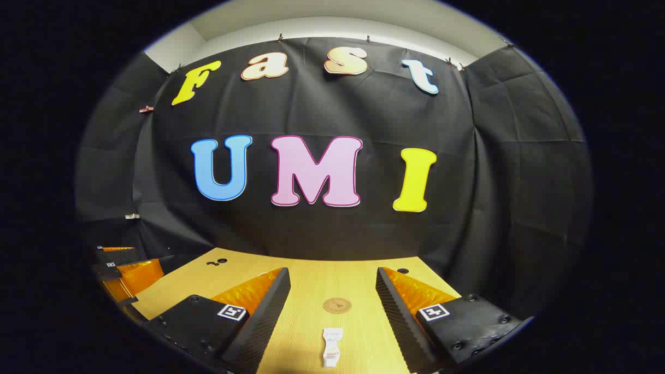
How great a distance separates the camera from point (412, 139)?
2.228 ft

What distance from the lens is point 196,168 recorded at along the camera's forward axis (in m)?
0.626

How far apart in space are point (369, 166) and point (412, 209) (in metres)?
0.292

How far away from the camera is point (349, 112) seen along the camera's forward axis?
661 millimetres

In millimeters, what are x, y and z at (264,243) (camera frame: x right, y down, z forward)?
(-322, 296, 744)

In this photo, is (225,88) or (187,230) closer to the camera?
(225,88)

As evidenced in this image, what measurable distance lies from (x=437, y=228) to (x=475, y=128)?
0.658 m

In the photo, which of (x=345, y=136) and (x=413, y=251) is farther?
(x=413, y=251)

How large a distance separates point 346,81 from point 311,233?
30.30 inches

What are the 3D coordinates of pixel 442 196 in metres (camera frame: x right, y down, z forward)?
(0.520, 0.044, 0.716)

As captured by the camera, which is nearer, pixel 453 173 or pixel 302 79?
pixel 302 79

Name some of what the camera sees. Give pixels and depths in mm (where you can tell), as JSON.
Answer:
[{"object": "small white toothpaste tube", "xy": [331, 347]}, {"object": "round brown coaster", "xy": [337, 305], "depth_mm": 426}]

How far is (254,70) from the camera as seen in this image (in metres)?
0.616

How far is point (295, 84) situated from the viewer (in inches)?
24.79

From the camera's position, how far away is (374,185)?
0.693 m

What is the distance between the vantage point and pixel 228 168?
65.2 cm

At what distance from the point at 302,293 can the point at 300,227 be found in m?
0.318

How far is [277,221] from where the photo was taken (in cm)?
71.0
